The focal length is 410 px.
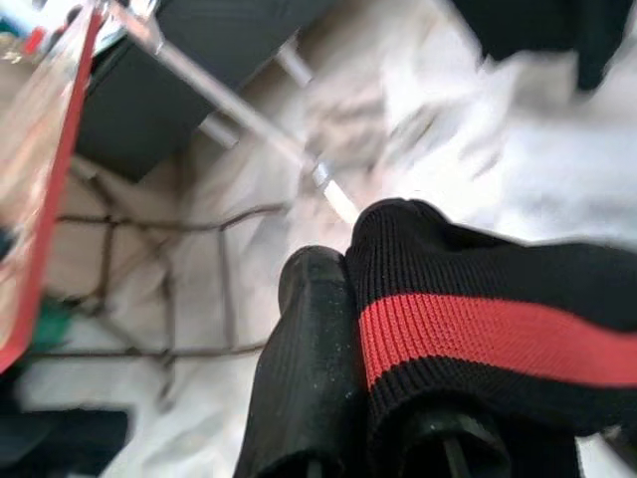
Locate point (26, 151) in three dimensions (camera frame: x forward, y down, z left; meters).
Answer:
(0.628, -0.135, 0.465)

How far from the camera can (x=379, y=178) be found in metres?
1.13

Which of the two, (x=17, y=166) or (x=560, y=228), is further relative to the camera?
(x=560, y=228)

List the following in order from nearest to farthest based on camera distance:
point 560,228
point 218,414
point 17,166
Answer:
point 17,166 → point 560,228 → point 218,414

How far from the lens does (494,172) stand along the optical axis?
0.93 m

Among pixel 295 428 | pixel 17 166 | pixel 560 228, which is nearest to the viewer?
pixel 295 428

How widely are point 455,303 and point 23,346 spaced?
19.00 inches

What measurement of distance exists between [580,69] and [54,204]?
2.718 ft

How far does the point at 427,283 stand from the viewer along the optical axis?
6.6 cm

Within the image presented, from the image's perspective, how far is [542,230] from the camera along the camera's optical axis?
81.6 cm

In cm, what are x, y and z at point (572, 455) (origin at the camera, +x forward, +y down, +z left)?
(6.5, 3.6, -4.1)

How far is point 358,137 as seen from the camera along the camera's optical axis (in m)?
1.25

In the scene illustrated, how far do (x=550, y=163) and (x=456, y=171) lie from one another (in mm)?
206

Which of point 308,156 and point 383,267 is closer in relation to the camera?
point 383,267

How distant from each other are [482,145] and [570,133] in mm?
185

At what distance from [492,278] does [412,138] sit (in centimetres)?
110.6

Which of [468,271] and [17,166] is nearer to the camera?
[468,271]

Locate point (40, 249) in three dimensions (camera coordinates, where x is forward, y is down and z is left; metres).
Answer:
(0.450, 0.014, 0.318)

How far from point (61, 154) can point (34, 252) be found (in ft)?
0.49

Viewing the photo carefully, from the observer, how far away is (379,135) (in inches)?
47.06

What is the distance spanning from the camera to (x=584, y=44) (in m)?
0.60

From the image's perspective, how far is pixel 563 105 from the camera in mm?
892

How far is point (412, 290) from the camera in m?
0.07
